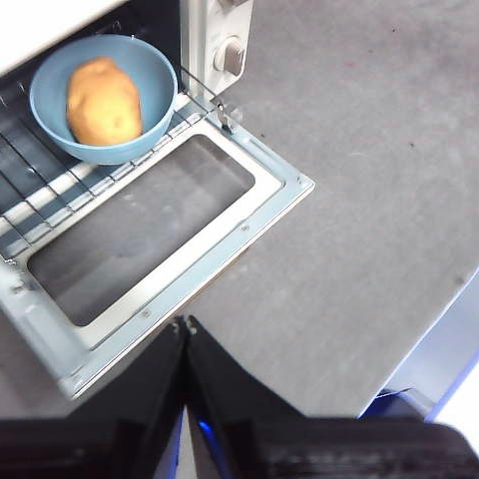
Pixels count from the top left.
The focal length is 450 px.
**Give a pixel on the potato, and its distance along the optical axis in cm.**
<102, 101>, 39 centimetres

